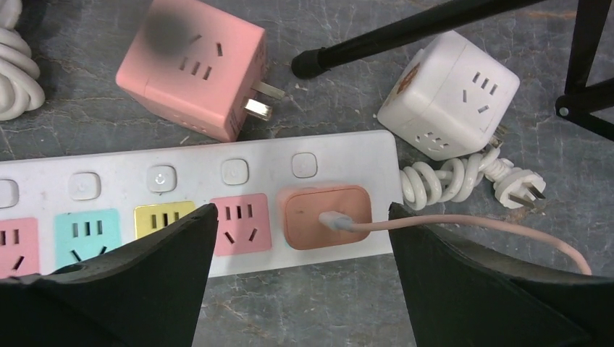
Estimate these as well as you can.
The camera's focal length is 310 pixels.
Suppose a detector swapped the horizontal pixel positions of the white power strip at (x=54, y=188) and the white plug at (x=442, y=111), with x growing rightward. Would the x-value it gives the white plug at (x=442, y=111) be too small or too large? Answer in JSON. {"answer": "too small"}
After a 180-degree roll of the camera about its lens axis, is the white plug at (x=442, y=111) pictured to the left or right of the white power strip at (x=54, y=188)? Answer in JSON. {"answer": "left"}
